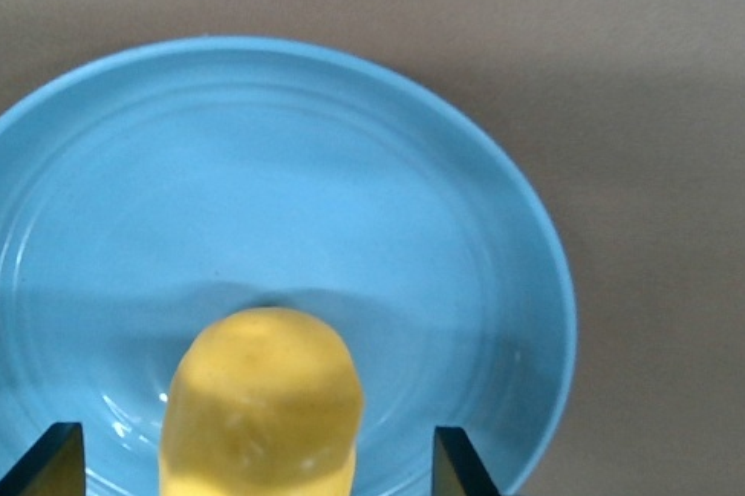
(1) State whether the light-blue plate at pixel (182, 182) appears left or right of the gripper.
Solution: left
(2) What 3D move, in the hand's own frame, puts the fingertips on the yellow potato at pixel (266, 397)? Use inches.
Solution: right by 0.0 inches / up by 0.5 inches / back by 0.1 inches
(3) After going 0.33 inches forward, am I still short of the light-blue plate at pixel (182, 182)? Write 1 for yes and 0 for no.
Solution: 1
